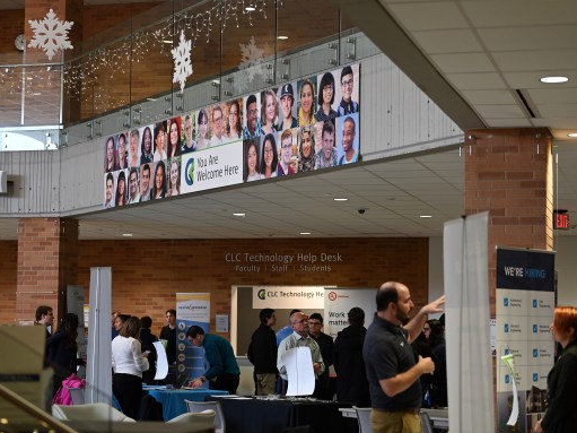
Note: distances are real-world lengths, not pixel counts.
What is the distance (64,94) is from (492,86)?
37.1ft

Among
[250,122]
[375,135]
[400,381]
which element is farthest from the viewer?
[250,122]

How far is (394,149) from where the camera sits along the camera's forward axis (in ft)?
35.3

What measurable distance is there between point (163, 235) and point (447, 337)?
1742 cm

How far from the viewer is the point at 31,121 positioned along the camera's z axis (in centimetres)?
1824

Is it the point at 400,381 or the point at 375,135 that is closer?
the point at 400,381

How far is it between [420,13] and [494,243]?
3.79 m

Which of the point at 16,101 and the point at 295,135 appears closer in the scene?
the point at 295,135

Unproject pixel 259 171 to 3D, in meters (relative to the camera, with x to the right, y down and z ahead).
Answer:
(-0.34, -0.53, 13.02)

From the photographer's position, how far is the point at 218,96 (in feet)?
46.1

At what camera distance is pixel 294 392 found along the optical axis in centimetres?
1258

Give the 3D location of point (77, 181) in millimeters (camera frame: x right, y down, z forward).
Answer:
(-3307, -548, 17559)

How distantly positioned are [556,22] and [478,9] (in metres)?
0.52

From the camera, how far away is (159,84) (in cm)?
1556

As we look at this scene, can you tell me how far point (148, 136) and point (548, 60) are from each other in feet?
30.2

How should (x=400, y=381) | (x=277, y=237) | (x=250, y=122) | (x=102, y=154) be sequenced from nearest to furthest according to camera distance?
(x=400, y=381)
(x=250, y=122)
(x=102, y=154)
(x=277, y=237)

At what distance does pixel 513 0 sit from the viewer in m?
6.03

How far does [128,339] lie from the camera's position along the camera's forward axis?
12.4 meters

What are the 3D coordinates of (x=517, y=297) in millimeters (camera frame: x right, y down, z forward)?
(1701, 603, 8276)

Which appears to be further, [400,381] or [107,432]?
[400,381]

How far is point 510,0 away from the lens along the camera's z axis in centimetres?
603

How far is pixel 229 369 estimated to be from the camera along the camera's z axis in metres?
14.0

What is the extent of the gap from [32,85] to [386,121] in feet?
29.5
